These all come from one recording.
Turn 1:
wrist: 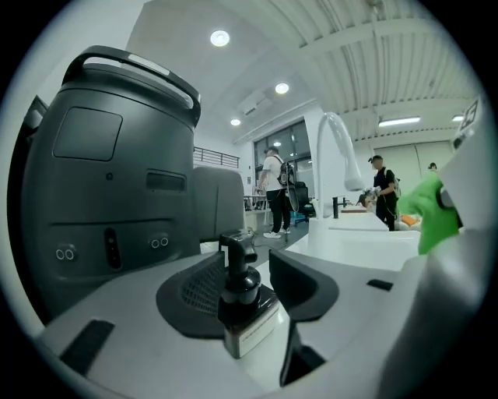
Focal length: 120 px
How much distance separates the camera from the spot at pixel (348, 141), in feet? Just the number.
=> 0.4
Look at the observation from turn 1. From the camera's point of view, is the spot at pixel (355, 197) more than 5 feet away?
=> yes
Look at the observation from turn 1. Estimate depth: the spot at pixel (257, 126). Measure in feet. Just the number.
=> 16.5
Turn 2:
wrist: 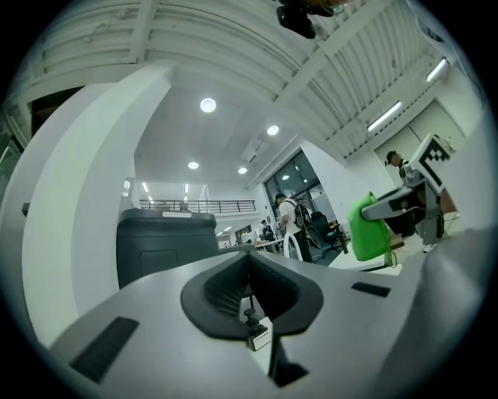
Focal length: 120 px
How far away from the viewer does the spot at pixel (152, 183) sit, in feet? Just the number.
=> 15.0
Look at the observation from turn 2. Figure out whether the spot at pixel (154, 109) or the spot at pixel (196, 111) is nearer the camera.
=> spot at pixel (154, 109)
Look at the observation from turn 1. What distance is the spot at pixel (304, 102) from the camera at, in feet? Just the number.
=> 11.4
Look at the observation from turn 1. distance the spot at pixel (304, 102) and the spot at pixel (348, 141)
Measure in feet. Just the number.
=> 17.2
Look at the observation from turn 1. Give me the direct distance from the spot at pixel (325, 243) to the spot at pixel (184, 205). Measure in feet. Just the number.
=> 1.4
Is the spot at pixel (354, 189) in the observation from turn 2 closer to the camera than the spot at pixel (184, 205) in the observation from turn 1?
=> no
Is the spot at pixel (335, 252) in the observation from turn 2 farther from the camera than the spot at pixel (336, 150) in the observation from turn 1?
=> no
